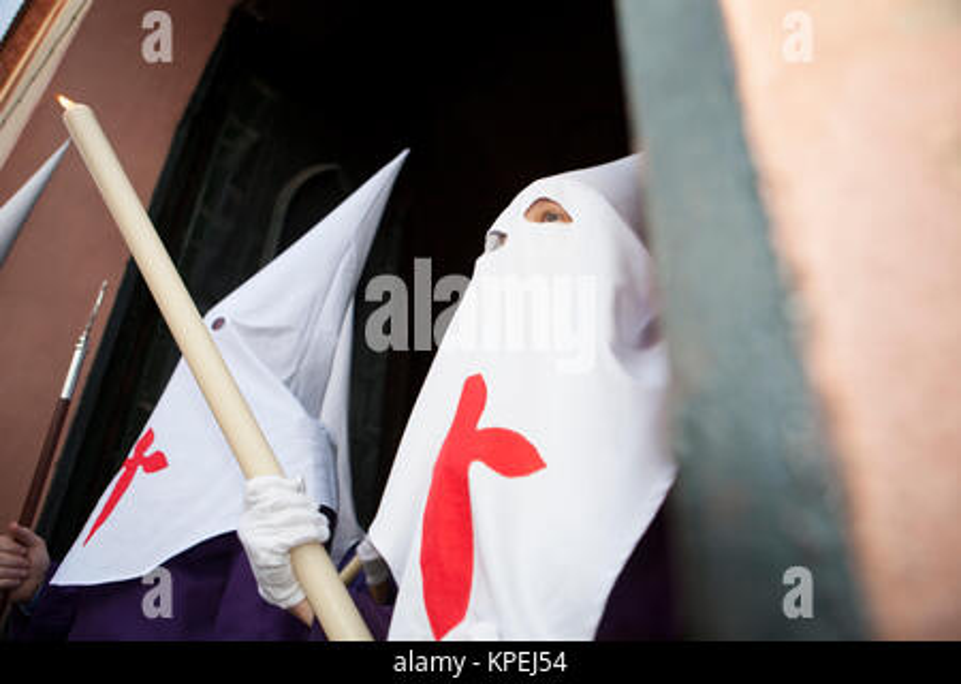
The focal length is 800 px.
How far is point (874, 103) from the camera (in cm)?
64.0
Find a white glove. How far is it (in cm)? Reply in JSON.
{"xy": [278, 533], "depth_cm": 80.2}
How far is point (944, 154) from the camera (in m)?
0.607
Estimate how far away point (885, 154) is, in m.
0.623
